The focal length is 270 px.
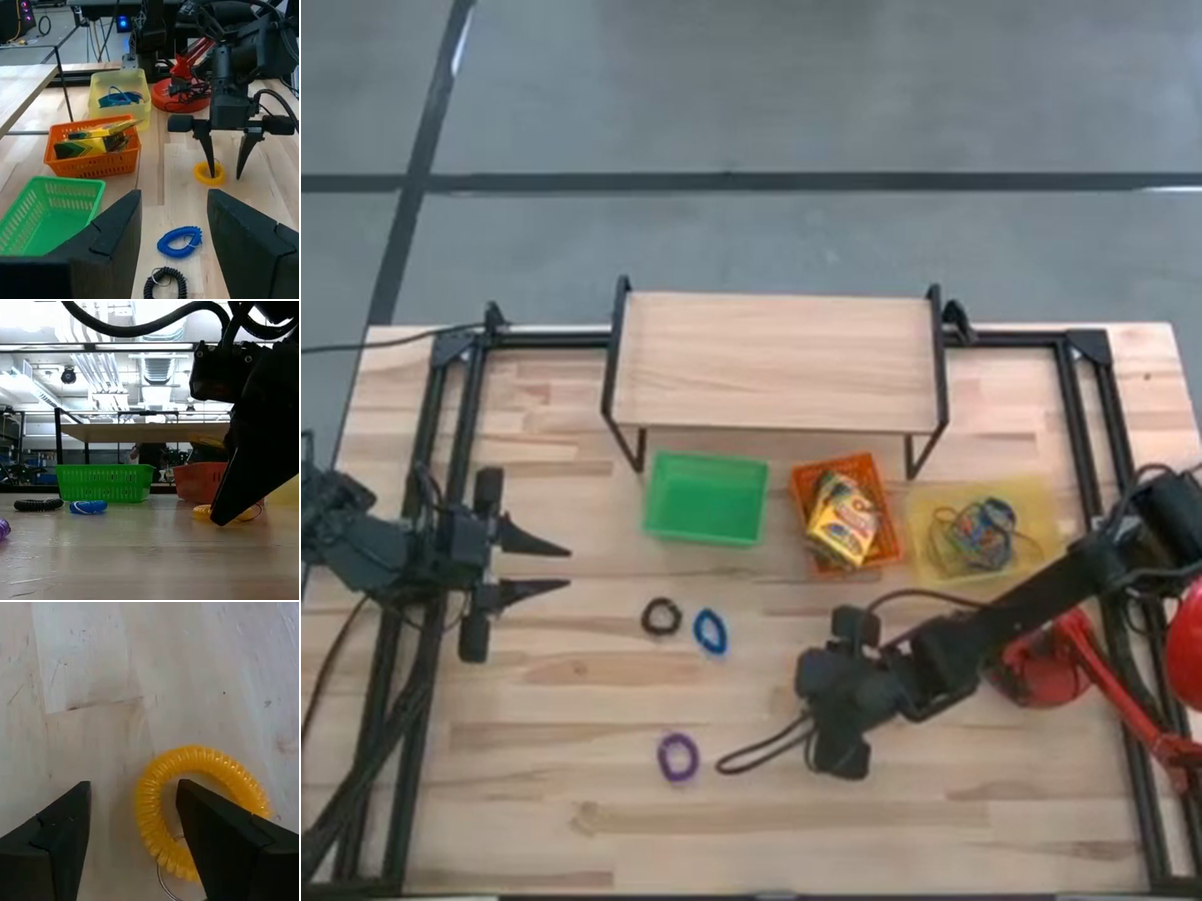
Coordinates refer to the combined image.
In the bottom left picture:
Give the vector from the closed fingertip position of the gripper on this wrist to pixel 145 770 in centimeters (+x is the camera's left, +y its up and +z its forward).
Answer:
(-0.1, 1.1, -0.3)

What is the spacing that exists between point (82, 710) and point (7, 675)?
3.8 cm

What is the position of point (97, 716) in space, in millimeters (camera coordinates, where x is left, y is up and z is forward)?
(22, 15, 112)

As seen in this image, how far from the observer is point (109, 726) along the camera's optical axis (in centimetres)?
11.1

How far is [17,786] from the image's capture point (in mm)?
104

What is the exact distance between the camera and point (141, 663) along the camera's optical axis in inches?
4.64

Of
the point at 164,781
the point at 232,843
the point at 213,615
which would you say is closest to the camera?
the point at 232,843

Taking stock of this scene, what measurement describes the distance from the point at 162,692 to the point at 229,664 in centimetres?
3.2

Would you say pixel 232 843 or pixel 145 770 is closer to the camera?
pixel 232 843

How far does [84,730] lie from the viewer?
11.0 cm

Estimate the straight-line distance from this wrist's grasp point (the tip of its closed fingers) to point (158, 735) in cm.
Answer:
2.6

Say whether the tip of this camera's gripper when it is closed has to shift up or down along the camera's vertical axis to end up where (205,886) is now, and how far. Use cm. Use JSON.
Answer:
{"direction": "down", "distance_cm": 2.4}

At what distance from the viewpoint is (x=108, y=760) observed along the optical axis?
0.357 ft

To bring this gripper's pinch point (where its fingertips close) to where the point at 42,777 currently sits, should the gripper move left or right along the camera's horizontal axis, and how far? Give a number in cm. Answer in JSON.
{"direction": "left", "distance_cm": 4.0}

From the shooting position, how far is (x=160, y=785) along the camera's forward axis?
0.104m

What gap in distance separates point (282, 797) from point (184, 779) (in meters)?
0.038

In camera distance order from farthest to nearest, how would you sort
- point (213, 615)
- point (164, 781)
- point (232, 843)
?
point (213, 615), point (164, 781), point (232, 843)

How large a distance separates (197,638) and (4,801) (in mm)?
107

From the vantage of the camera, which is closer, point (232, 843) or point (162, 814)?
point (232, 843)

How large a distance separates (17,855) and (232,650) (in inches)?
4.59

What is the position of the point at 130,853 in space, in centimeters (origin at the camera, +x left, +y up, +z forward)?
(0.8, -3.9, 10.2)

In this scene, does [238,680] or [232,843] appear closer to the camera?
[232,843]

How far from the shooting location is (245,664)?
12.1 cm

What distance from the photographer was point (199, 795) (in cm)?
9.3

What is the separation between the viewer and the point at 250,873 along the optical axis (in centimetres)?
6.4

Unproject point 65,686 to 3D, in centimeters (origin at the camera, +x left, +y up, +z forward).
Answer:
(3.6, 2.8, 11.3)
